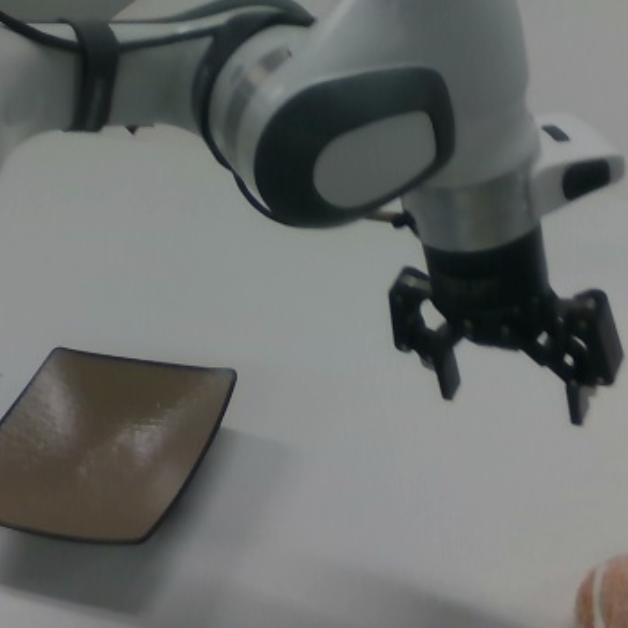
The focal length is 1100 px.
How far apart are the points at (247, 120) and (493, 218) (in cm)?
16.0
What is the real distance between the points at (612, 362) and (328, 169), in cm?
26.6
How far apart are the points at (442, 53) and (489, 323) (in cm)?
22.1
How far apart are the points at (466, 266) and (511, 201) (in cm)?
5.5
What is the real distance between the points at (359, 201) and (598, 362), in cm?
22.2
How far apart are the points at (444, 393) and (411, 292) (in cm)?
9.0
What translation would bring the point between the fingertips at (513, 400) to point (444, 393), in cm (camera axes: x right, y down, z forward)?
-4.5, -0.3, 1.5
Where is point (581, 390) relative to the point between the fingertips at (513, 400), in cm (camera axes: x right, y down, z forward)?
3.2, -1.6, -5.0
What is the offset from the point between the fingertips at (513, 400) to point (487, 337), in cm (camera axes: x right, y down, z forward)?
-2.7, -4.9, -4.2
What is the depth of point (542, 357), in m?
0.706
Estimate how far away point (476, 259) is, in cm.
65.7
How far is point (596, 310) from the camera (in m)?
0.680
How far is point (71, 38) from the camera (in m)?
0.612
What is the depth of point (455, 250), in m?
0.669
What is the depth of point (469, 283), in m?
0.671
